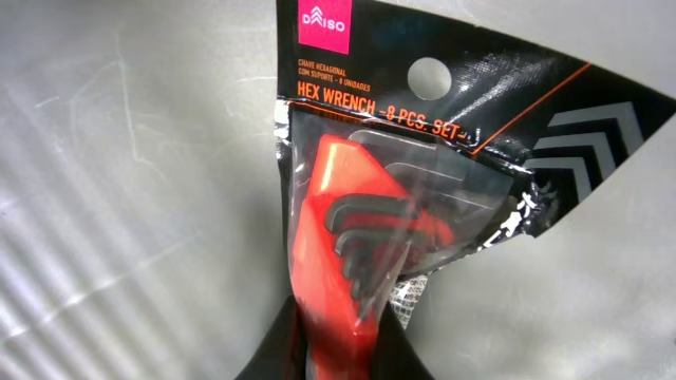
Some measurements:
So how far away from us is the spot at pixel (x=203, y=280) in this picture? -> Roughly 110 millimeters.
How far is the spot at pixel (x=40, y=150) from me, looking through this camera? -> Roughly 102 millimeters.
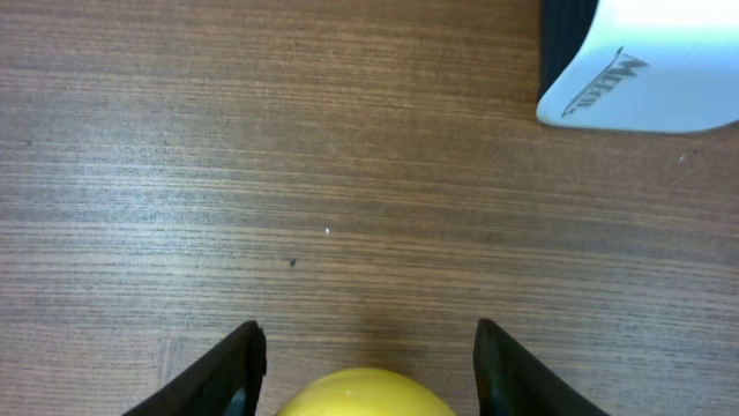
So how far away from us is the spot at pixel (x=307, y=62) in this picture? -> Roughly 173 millimeters.
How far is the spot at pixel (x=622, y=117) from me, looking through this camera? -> Roughly 163 millimeters.
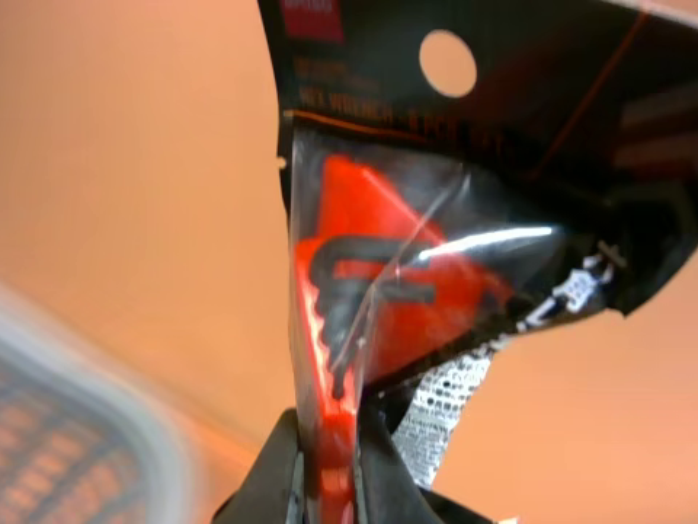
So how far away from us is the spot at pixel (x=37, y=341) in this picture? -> Roughly 283 millimeters.
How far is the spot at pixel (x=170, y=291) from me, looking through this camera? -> Roughly 278 millimeters.
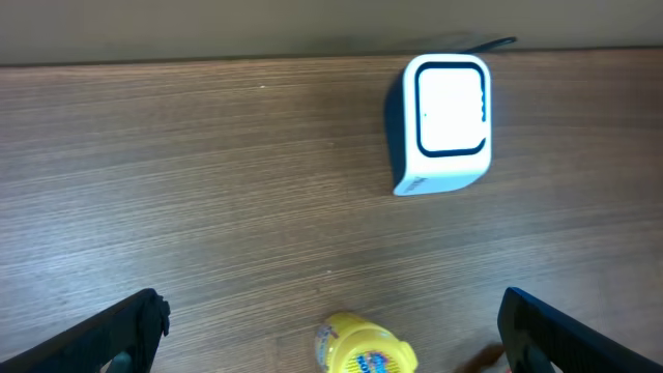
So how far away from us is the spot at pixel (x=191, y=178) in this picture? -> Roughly 327 millimeters.
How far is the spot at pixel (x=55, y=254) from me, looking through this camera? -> Roughly 292 millimeters.
